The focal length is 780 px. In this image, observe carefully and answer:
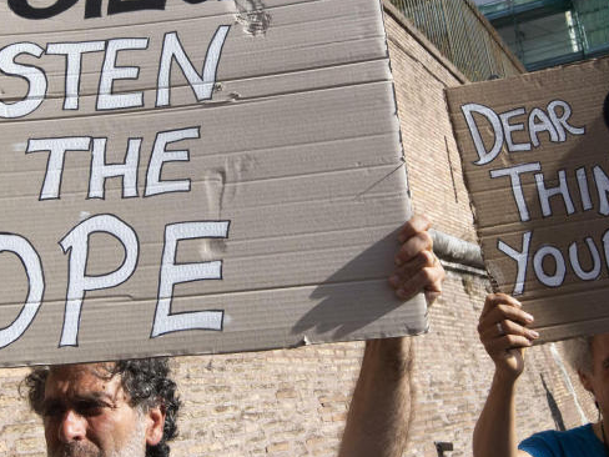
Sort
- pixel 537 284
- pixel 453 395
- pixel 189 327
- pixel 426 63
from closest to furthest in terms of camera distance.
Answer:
pixel 189 327, pixel 537 284, pixel 453 395, pixel 426 63

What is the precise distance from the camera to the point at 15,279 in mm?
1460

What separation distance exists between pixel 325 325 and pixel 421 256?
214mm

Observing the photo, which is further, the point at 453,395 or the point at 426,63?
the point at 426,63

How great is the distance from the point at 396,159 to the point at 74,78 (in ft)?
2.30

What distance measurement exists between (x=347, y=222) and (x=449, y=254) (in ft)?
24.0

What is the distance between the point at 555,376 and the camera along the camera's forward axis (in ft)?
39.5

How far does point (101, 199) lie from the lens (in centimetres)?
152

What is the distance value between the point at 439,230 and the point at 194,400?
16.2 feet

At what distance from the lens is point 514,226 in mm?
2054

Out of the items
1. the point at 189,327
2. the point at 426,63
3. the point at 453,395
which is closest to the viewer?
the point at 189,327

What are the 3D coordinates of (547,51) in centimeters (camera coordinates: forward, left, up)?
(2580, -805, 587)

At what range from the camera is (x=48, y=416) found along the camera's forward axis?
1.77m

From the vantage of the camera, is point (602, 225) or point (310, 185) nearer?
point (310, 185)

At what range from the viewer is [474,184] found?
83.1 inches

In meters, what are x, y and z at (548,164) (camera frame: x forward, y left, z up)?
(2.08, -0.65, 0.17)

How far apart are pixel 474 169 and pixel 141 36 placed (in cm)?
97

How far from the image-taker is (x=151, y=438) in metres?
1.93

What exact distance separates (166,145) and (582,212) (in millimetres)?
1113

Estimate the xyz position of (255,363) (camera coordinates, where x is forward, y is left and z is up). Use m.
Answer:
(5.40, 0.34, -0.93)

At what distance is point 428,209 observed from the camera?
893cm

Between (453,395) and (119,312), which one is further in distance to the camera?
(453,395)

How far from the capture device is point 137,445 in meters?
1.79
